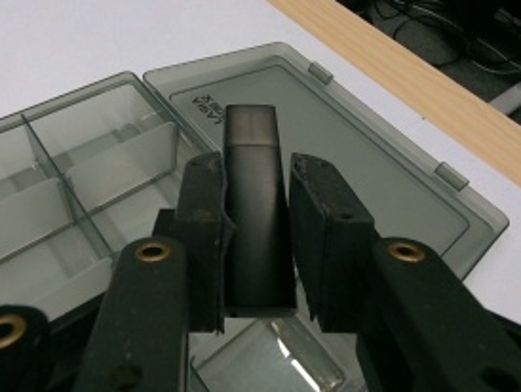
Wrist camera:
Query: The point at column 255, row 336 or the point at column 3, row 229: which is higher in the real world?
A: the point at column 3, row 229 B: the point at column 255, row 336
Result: A
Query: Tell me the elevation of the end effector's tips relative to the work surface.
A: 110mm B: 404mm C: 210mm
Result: A
